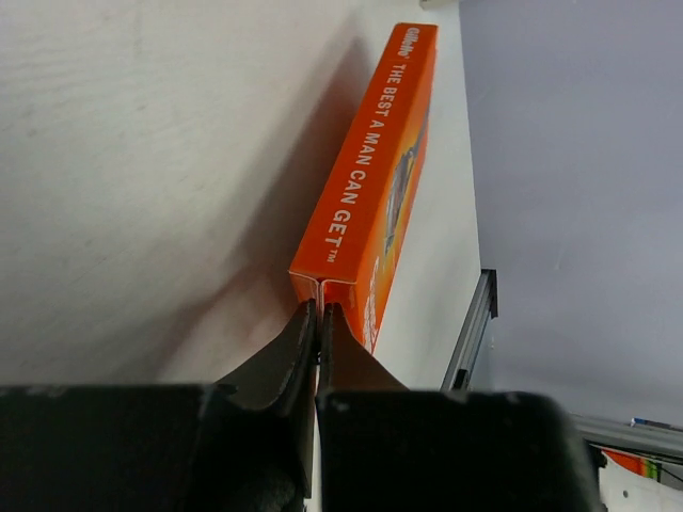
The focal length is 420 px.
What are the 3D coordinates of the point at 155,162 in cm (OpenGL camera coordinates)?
(-6.0, 3.2, -13.7)

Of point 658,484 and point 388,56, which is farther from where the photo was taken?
point 658,484

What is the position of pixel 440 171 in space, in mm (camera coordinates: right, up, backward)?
(101, 90, -421)

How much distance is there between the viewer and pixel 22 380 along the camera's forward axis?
0.347ft

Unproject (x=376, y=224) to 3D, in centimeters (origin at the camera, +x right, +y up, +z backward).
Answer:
(1.4, 1.4, -15.7)

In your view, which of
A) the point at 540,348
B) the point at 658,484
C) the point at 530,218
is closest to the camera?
the point at 658,484

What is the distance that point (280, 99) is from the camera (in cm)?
19.3

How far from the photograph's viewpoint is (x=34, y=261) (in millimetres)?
107

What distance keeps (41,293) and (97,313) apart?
1.7 cm

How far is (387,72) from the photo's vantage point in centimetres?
21.0

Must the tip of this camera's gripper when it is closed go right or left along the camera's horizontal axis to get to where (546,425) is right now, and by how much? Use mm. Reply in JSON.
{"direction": "right", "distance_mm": 21}

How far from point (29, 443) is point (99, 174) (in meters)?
0.109

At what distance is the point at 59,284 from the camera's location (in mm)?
112

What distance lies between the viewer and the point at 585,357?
2.327ft

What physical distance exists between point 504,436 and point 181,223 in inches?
5.41

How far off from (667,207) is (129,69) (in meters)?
0.642

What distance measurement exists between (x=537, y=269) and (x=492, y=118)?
0.820 ft

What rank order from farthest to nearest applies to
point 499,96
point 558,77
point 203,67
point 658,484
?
point 499,96 > point 558,77 > point 658,484 > point 203,67

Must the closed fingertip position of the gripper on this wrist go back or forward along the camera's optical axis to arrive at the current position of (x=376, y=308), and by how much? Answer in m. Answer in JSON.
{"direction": "forward", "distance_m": 0.039}

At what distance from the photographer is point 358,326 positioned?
15.8 cm

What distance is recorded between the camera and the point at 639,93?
0.491 metres

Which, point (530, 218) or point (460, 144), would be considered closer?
point (460, 144)

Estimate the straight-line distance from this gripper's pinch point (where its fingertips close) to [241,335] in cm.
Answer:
4.8

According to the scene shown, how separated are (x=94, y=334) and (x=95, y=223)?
0.106 feet

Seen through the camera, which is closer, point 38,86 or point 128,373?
point 38,86

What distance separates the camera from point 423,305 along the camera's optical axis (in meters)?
0.390

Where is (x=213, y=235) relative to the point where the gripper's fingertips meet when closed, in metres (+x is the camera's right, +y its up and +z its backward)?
(-0.043, 0.027, -0.012)
